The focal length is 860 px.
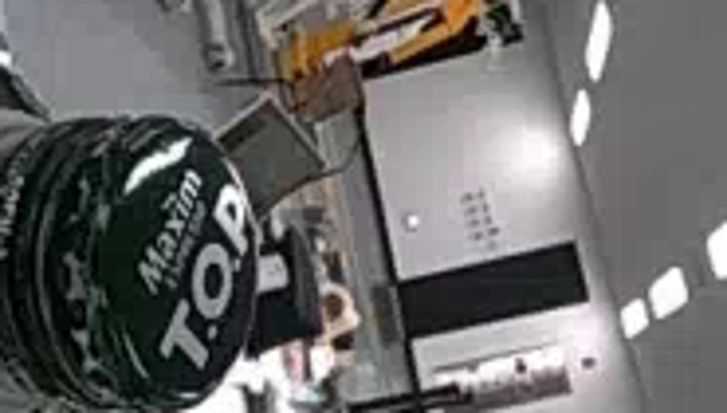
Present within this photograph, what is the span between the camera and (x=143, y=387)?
0.111m

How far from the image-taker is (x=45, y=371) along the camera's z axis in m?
0.110

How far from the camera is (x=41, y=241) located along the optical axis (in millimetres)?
106

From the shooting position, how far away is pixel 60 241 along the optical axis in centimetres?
10.6

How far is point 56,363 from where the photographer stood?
0.108 metres
